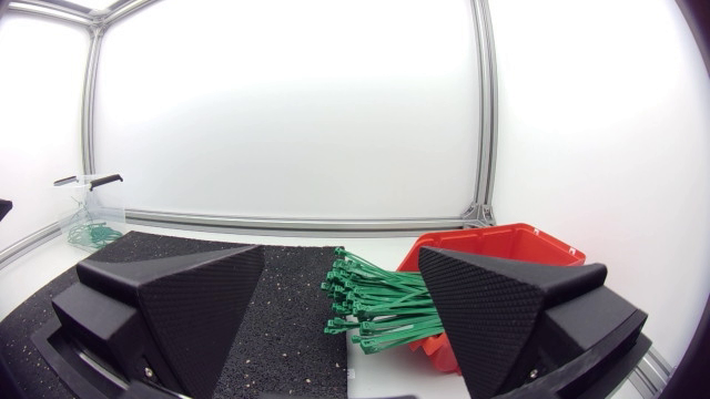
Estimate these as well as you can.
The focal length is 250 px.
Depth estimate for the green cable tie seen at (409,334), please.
Approx. 19.7 cm.
